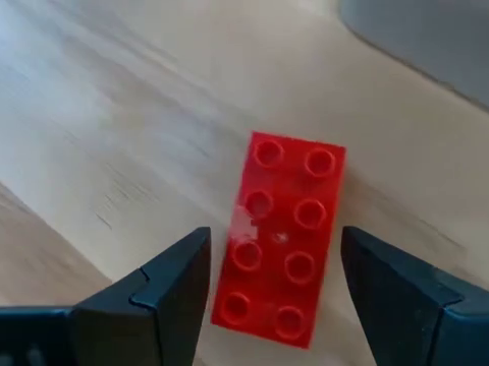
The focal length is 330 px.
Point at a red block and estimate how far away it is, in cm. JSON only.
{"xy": [280, 241], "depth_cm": 10.4}
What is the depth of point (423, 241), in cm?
11.9
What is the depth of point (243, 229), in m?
0.106
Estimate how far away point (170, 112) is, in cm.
13.8
